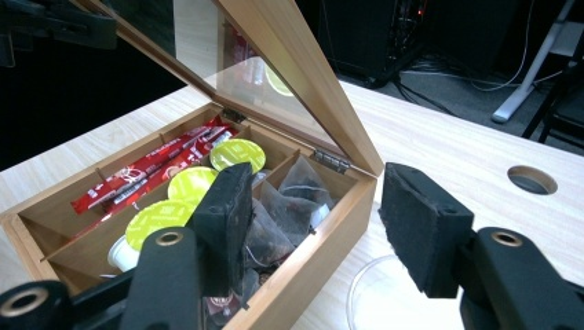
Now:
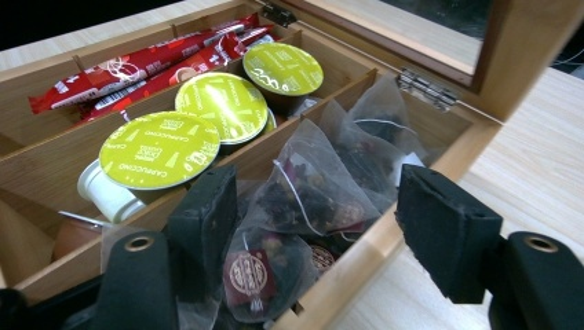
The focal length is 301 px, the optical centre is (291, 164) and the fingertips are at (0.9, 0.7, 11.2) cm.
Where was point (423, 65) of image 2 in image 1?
[324, 147]
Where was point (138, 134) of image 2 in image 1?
[147, 219]
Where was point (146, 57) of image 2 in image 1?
[145, 163]
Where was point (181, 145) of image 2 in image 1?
[174, 223]
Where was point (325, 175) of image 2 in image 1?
[266, 228]
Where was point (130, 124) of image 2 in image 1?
[141, 213]
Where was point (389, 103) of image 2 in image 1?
[305, 174]
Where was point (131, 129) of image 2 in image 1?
[142, 216]
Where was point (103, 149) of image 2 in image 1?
[127, 232]
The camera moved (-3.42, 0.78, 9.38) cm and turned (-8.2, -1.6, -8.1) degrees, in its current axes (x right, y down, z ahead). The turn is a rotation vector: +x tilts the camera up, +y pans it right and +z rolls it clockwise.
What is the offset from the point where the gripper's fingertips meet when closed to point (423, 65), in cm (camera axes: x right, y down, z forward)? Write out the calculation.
Same point in image 1: (324, 147)
Lens distortion: small
With the camera's turn undone = (324, 147) rotated by (8.2, 1.6, 8.1) degrees = (338, 109)
Shift in x = 338 − 423 = -85 px
Pixels from centre = 338 − 291 = 47 px
Depth = (focal length × move right − pixels from centre × move ahead) / shift = (301 × (-3.42) − 47 × 9.38) / (-85) = (-1029.42 − 440.86) / (-85) = -1470.28 / (-85) = 17.3 cm
Right of the camera ≈ 7.7 cm
Down from the camera ≈ -5.8 cm
Offset = (right, down, depth) − fingertips = (7.7, -5.8, 17.3) − (0.9, 0.7, 11.2) = (6.8, -6.5, 6.1) cm
Would closing now pinch that exact spot? no
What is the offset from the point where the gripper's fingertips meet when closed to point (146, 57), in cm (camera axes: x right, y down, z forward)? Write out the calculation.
Same point in image 1: (145, 163)
Lens distortion: small
With the camera's turn undone = (145, 163) rotated by (8.2, 1.6, 8.1) degrees = (158, 100)
Shift in y = 100 − 57 = 43 px
Pixels from centre = 100 − 164 = -64 px
Depth = (focal length × move down − pixels from centre × move ahead) / shift = (301 × 0.78 − (-64) × 9.38) / 43 = (234.78 − (-600.32)) / 43 = 835.1 / 43 = 19.4 cm
Right of the camera = (x − centre x) × depth / focal length = (146 − 291) × 19.4 / 301 = -9.3 cm
Down from the camera = (y − centre y) × depth / focal length = (57 − 164) × 19.4 / 301 = -6.9 cm
Offset = (right, down, depth) − fingertips = (-9.3, -6.9, 19.4) − (0.9, 0.7, 11.2) = (-10.2, -7.6, 8.2) cm
Would closing now pinch that exact spot? no
